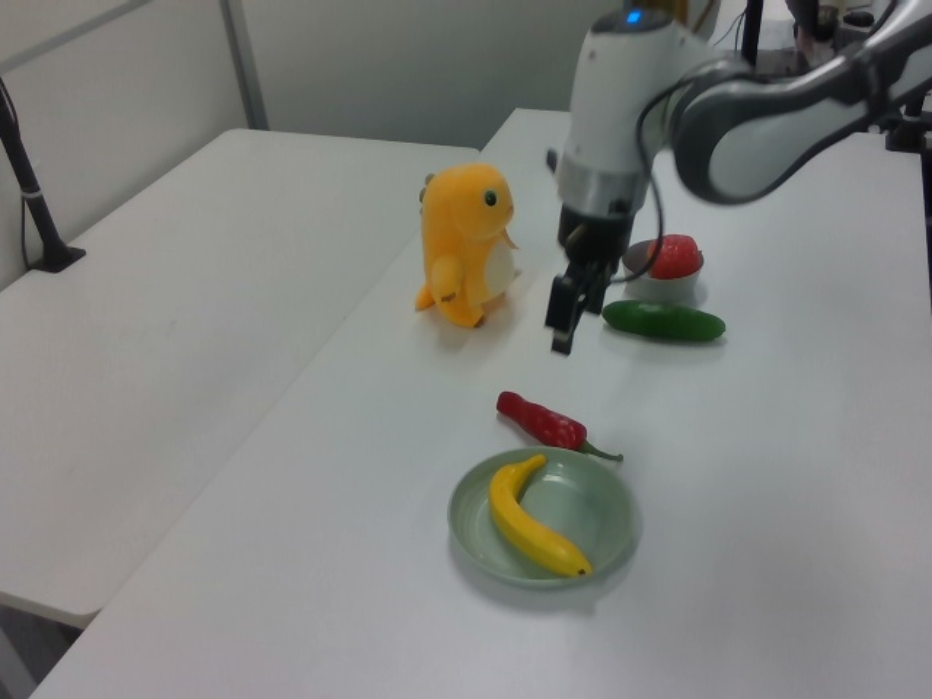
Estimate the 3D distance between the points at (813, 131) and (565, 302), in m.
0.281
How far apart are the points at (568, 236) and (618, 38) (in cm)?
20.4
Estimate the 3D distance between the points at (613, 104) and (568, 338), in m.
0.257
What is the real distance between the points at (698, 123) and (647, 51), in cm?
8.2
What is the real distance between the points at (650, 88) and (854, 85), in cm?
16.5
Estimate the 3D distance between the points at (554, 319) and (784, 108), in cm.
30.5
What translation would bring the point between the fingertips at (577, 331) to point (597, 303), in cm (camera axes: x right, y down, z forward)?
2.6, -3.2, 2.0
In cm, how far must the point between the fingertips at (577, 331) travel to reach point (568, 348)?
5.2
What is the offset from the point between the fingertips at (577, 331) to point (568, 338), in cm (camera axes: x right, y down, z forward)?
-1.6, 0.9, -5.3
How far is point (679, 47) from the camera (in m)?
0.779
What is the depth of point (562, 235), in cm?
90.1
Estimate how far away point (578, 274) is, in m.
0.903
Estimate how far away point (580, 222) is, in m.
0.875
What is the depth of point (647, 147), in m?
0.828
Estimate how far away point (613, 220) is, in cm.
87.4
